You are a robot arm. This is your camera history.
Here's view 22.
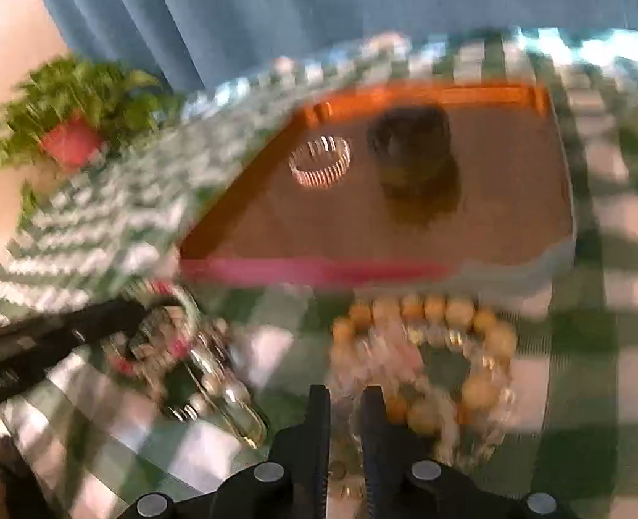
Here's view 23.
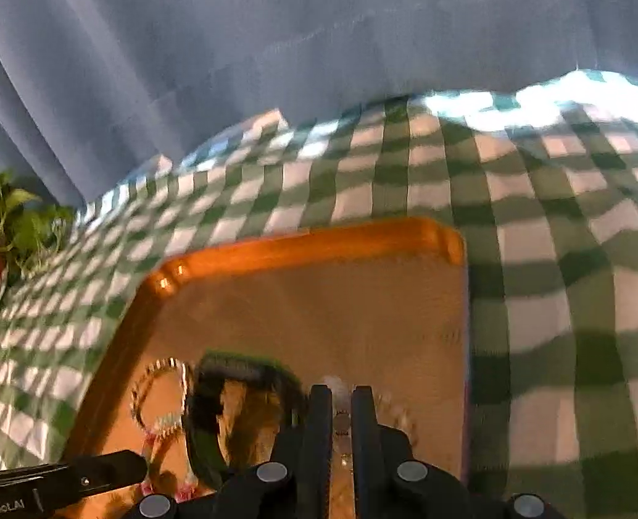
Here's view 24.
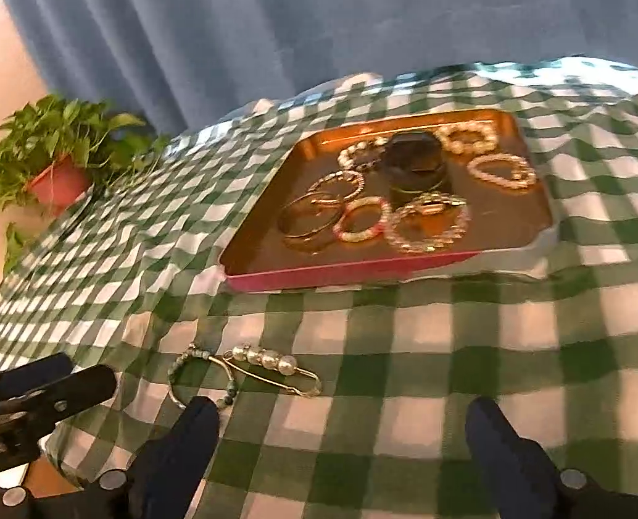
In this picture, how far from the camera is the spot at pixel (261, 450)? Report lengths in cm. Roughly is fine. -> 18
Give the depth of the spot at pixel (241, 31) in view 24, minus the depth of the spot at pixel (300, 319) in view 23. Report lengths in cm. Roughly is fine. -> 37
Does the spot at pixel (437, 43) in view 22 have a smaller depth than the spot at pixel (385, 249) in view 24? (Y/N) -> N
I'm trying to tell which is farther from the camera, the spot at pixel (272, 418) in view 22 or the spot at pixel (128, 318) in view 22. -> spot at pixel (128, 318) in view 22
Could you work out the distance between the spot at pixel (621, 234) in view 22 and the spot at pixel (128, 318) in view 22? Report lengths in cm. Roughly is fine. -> 26
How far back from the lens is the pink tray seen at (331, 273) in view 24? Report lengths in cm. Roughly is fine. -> 25
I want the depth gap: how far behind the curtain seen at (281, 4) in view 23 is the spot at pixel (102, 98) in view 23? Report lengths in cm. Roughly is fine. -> 18
